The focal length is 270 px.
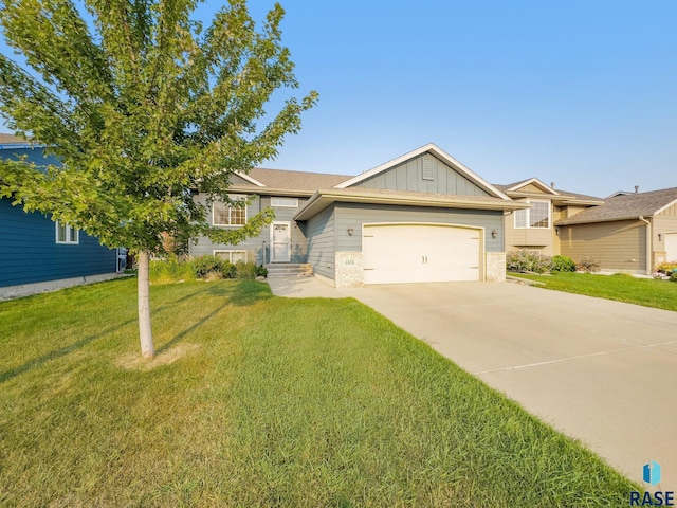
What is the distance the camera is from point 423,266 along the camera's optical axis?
10.4 m

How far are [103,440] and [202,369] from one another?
1219 mm

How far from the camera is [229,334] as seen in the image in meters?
4.54

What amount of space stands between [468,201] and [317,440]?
9.85 m

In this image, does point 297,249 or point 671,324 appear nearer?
point 671,324

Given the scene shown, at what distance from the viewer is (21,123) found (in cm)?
270

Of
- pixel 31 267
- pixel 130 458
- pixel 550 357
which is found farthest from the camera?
pixel 31 267

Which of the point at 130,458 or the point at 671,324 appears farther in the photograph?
the point at 671,324

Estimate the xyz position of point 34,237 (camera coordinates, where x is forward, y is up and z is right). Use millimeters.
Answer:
(9781, 591, -10968)

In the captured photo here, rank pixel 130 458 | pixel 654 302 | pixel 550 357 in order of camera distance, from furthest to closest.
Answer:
pixel 654 302 > pixel 550 357 > pixel 130 458

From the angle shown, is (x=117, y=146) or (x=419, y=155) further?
(x=419, y=155)

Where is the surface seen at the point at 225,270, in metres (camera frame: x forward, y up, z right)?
(11.47, -0.69, -4.76)

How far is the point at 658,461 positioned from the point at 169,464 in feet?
11.0

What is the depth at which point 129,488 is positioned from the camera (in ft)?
5.45

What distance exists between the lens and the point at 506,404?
249 cm

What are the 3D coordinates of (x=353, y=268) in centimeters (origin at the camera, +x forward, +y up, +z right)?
(943, -50, 53)

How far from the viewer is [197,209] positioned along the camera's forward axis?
4.21m

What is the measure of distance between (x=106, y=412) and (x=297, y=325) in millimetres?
2870

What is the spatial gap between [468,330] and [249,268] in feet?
30.0

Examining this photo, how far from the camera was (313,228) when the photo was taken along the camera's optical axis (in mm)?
12789

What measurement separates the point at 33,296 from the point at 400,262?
1121cm

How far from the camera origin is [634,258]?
1432 centimetres

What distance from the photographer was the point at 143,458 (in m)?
1.90
